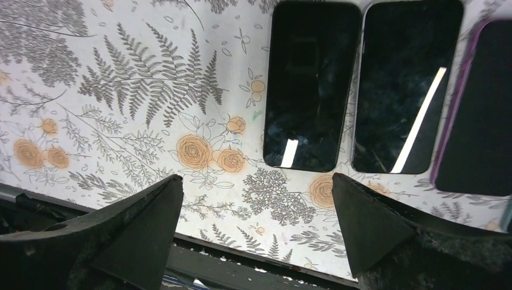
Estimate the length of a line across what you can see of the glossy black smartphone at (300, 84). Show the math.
Actual size ≈ 7.1 cm
Edge pixels: (268, 82), (348, 88)
Apparent size = sqrt((348 - 268)^2 + (88 - 82)^2) = 80 px
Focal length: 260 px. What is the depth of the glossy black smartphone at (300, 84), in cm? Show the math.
Depth = focal length * actual size / apparent size = 260 * 7.1 / 80 = 23.1 cm
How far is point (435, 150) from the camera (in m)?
0.236
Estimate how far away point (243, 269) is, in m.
0.326
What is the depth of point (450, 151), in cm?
23.0
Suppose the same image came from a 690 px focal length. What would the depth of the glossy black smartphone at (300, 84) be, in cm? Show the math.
Depth = focal length * actual size / apparent size = 690 * 7.1 / 80 = 61.2 cm
